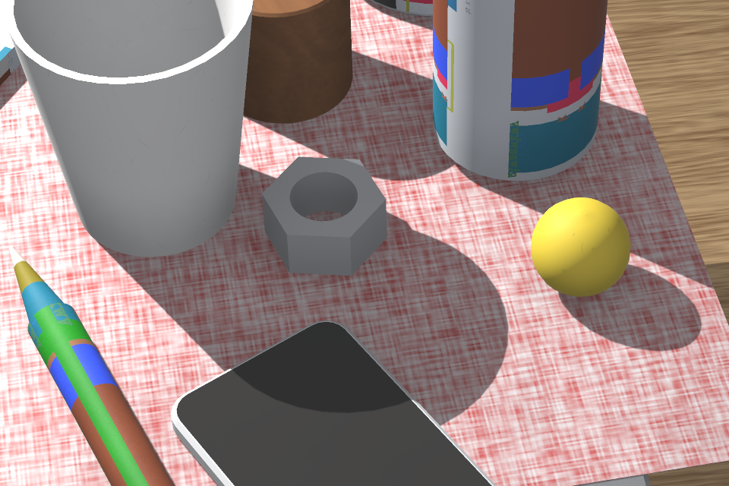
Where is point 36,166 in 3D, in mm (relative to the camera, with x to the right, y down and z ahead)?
(-123, -29, 800)

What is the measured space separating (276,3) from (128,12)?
0.05 metres

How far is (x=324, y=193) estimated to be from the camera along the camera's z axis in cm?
77.4

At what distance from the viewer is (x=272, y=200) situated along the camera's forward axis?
2.483 ft

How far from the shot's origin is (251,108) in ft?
2.65

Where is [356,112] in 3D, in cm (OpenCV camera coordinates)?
(-0.3, -5.0, 81.6)

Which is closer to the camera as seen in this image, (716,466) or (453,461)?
(453,461)

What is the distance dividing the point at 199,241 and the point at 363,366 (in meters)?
0.09

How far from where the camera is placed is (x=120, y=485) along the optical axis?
2.238 ft

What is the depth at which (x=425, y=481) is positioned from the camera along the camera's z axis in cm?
68.7

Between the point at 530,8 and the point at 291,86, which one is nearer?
the point at 530,8

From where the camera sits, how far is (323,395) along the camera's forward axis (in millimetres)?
712

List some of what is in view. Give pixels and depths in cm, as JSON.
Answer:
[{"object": "cup", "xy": [140, 130], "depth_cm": 70.8}]

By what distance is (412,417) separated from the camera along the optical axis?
2.313ft

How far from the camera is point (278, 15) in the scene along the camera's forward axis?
77.2 centimetres

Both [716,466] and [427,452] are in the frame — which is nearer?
[427,452]

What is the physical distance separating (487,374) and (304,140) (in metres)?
0.13

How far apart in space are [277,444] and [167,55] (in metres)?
0.16
